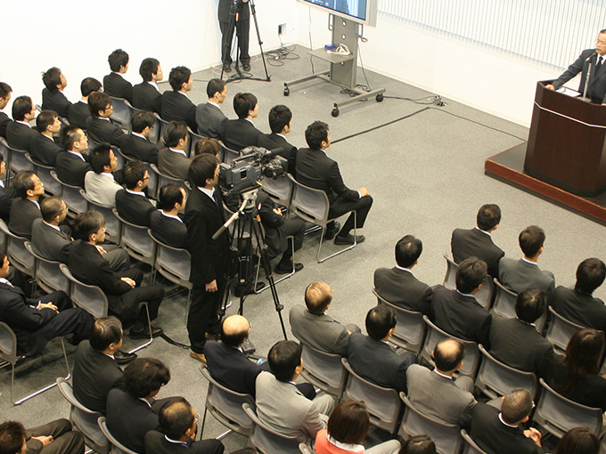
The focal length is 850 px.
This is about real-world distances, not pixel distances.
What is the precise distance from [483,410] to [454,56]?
23.2 feet

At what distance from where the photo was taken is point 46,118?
24.2 feet

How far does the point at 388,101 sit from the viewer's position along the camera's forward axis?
35.4 ft

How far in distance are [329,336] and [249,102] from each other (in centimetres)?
312

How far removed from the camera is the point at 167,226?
20.4 ft

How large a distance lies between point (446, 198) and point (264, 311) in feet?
8.56

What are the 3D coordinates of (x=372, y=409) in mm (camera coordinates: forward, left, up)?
(5023, -414, -1080)

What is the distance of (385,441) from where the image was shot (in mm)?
5171

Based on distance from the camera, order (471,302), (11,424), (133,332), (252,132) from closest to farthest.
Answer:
1. (11,424)
2. (471,302)
3. (133,332)
4. (252,132)

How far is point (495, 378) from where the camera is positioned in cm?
521

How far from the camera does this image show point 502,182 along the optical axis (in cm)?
886

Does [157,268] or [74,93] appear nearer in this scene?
[157,268]

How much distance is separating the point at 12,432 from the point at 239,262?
244 centimetres

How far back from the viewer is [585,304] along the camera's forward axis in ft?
18.1

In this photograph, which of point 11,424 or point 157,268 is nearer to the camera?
point 11,424

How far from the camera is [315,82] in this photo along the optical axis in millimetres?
11233

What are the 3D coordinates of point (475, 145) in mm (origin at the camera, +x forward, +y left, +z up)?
(9619, -1938, 914)

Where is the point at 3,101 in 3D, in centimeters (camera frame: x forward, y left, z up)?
(795, 280, 118)

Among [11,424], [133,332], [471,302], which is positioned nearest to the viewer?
[11,424]

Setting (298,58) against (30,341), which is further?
(298,58)

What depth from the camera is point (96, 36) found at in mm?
10415

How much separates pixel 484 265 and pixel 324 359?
115 centimetres

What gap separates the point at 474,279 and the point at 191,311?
6.75ft
